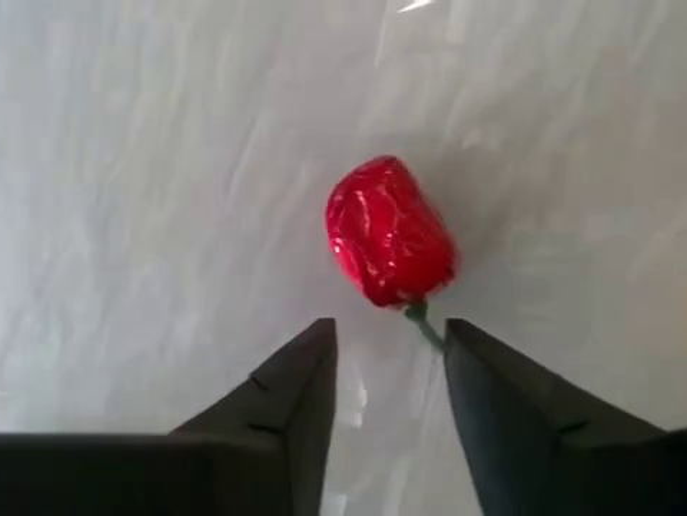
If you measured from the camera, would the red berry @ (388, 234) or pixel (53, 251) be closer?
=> the red berry @ (388, 234)
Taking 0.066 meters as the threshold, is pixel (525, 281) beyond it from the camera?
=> yes
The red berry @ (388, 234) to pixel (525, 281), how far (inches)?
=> about 2.4 inches
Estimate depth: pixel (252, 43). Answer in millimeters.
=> about 124 millimeters
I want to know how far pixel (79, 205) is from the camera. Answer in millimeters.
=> about 134 millimeters
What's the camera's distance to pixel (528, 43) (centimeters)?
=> about 11.8 centimeters
